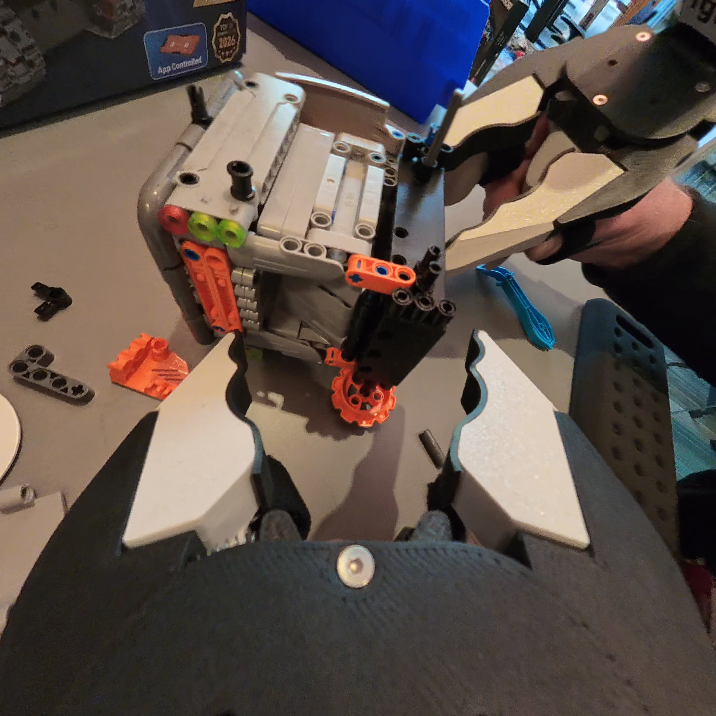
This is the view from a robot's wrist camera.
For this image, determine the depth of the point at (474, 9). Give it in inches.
9.9 inches
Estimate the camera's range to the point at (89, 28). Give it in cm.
17.1 centimeters
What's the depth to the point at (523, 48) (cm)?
167.9 centimeters
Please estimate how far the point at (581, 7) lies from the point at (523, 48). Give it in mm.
2201 millimeters
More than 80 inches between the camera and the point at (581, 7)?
yes
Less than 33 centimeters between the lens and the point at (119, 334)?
yes
